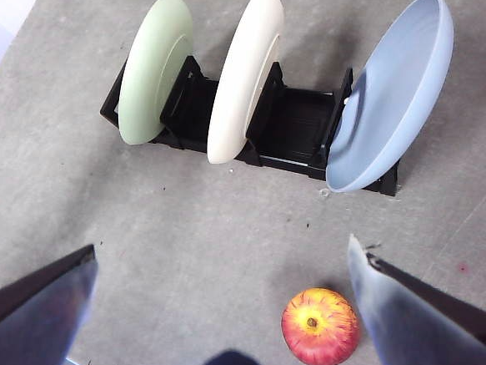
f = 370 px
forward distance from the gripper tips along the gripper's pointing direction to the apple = 161 mm
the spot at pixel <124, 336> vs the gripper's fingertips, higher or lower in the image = lower
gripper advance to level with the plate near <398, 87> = 278 mm
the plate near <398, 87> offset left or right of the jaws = 176 mm right
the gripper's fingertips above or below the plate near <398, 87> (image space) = below
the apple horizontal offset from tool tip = 87 mm right
